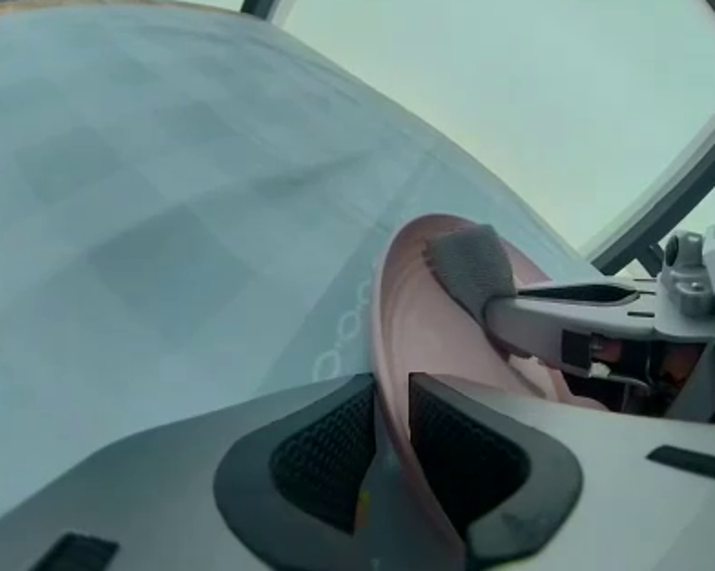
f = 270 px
* **nearest to cam (the spot at column 429, row 380|the spot at column 305, row 212):** spot at column 429, row 380
* **viewer distance to the cloth at column 469, row 259 (centimeters):** 16.8
* **the spot at column 624, row 93 depth from viewpoint (centimeters):** 48.1
* **the spot at column 307, row 24 distance from viewpoint (centimeters):** 72.4
* **the spot at column 278, row 276 depth estimate (centimeters):** 13.5
* **the spot at column 447, row 290 depth (centimeters):** 17.9
* **estimated depth of the spot at column 466, row 134 (centimeters):** 77.3
